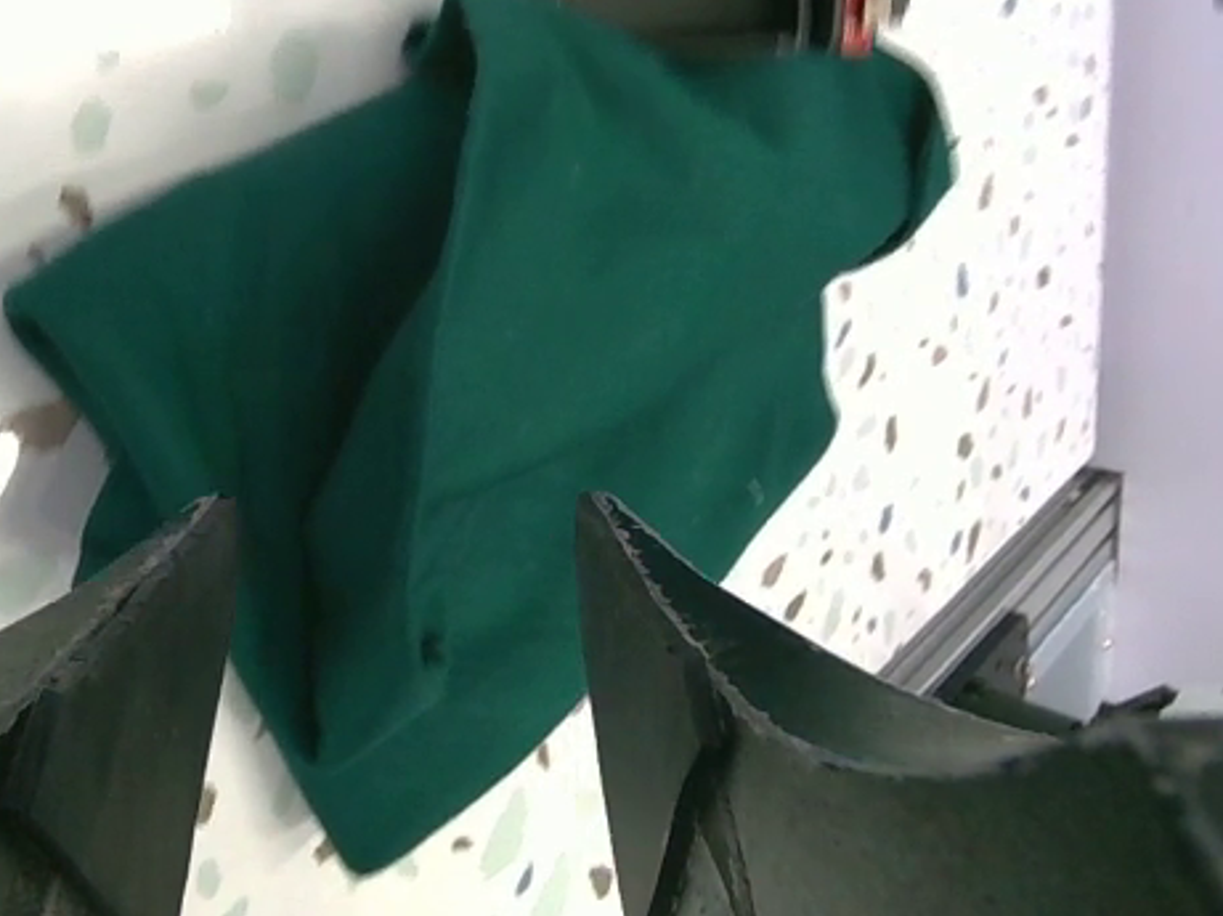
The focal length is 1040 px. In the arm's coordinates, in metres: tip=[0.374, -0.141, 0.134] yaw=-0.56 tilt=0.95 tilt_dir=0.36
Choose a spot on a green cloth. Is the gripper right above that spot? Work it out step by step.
Green cloth: at (521, 285)
Where the gripper would land: (149, 409)
Error right in the image ≈ 0.083 m
Error up in the image ≈ 0.022 m
Image right, in the arm's axes = (cos(yaw), sin(yaw)) = (cos(-0.56), sin(-0.56)) = (0.847, -0.531)
Image up, in the arm's axes = (-sin(yaw), cos(yaw)) = (0.531, 0.847)
Move = error right × image right + error up × image up = 0.083 × (0.847, -0.531) + 0.022 × (0.531, 0.847) = (0.082, -0.025) m
Target = tip + move = (0.374, -0.141) + (0.082, -0.025) = (0.456, -0.166) m
Length of the move = √(0.082² + (-0.025)²) = 0.086 m
Lined up (within 0.02 m)? 0.086 ≥ 0.02, so no
